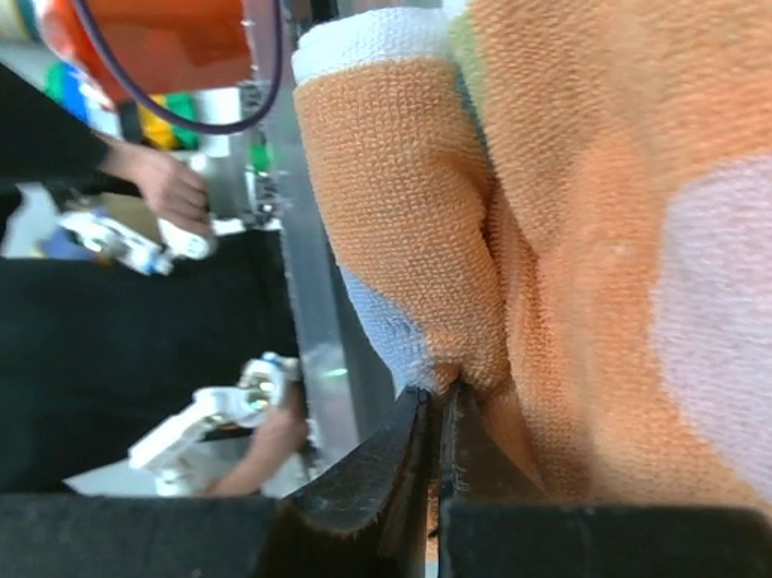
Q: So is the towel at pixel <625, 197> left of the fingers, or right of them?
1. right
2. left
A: 1. right
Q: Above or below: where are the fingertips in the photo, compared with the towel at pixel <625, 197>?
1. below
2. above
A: 1. below
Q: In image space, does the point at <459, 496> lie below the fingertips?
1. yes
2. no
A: 1. yes
